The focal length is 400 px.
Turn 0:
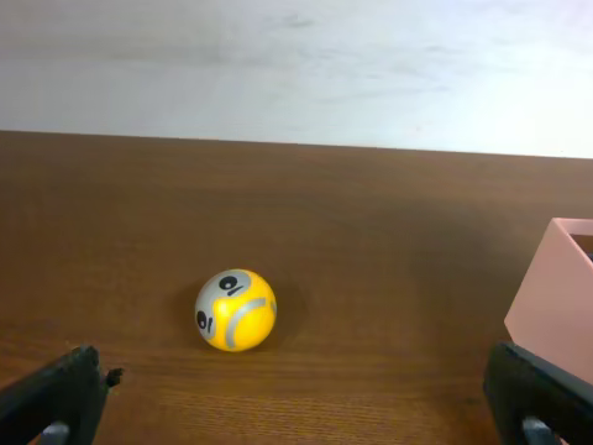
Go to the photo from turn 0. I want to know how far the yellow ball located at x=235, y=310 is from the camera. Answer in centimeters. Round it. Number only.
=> 27
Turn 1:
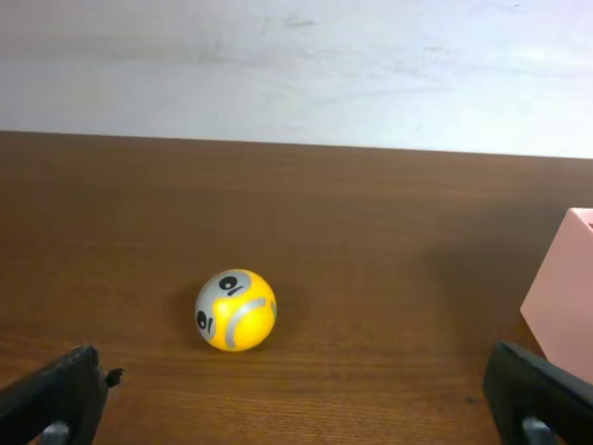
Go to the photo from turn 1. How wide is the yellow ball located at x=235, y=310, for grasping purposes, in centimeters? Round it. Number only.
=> 6
